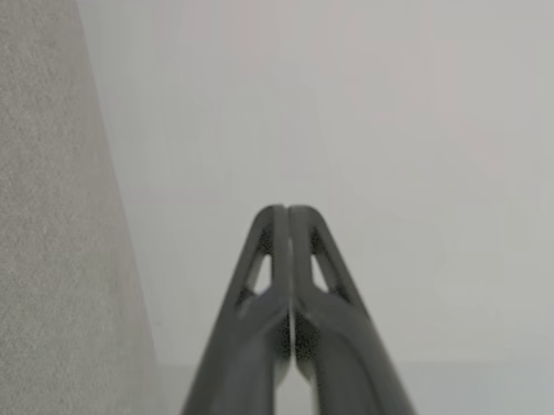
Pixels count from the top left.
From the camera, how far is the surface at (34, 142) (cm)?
~29.7 cm
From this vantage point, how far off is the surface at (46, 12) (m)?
~0.313 m
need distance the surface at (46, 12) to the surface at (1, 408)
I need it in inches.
~8.4 in
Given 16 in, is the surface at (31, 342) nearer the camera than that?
yes
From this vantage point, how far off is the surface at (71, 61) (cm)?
~35.4 cm
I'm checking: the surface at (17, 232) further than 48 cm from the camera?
no
